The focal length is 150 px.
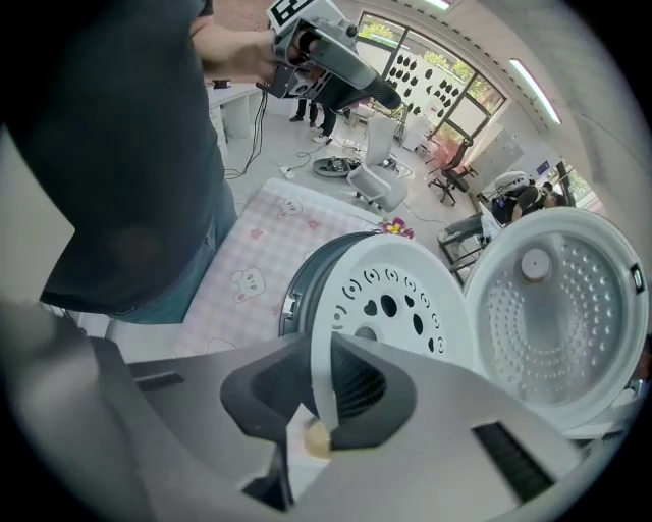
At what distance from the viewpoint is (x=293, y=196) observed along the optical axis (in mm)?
506

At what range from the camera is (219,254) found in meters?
0.371

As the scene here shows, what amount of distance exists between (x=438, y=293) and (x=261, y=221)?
0.459 m

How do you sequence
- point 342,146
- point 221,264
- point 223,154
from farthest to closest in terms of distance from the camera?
1. point 342,146
2. point 223,154
3. point 221,264

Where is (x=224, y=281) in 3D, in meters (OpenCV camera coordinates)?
(-0.253, 0.060, 0.348)

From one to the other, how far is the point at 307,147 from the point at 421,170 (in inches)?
91.00

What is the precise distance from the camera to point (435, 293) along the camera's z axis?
0.535ft

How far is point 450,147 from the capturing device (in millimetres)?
2238

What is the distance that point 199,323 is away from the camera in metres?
0.293

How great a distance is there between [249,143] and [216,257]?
243.2 cm

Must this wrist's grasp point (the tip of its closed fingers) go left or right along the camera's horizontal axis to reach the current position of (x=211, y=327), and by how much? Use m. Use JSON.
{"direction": "left", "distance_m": 0.262}

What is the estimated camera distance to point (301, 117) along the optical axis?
239.6 centimetres

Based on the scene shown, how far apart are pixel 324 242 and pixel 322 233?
0.029 meters

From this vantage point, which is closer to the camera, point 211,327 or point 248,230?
point 211,327

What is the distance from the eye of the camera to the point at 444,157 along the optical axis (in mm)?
2368

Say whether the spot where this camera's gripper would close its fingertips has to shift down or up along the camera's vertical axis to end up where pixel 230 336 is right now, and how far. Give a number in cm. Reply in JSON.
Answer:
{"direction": "down", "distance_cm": 13.0}

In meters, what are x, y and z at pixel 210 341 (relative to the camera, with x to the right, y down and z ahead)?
(-0.268, 0.194, 0.286)

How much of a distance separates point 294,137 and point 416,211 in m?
2.223

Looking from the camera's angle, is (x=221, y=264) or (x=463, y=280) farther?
(x=463, y=280)

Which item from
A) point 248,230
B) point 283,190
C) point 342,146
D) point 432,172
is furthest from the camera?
point 432,172

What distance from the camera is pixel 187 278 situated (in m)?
0.283

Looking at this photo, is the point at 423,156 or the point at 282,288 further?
the point at 423,156

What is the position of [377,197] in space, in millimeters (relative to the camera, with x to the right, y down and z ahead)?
(440, -510, 1197)

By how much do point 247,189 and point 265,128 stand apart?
1.614 meters

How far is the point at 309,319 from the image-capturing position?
0.494ft

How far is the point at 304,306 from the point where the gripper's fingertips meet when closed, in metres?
0.049

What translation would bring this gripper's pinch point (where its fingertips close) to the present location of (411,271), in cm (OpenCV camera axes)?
(10.8, -3.7, 6.0)
